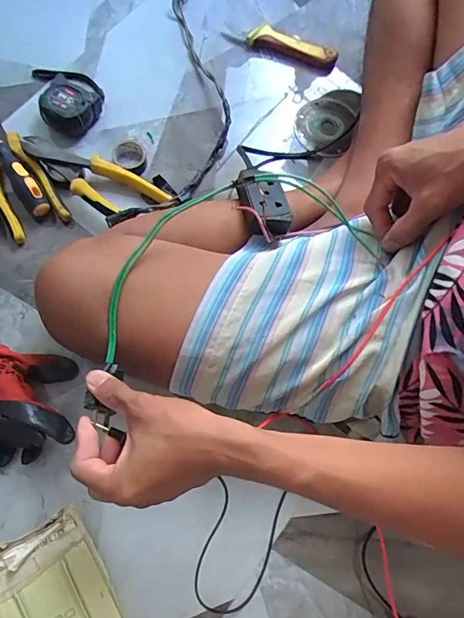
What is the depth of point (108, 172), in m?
0.489
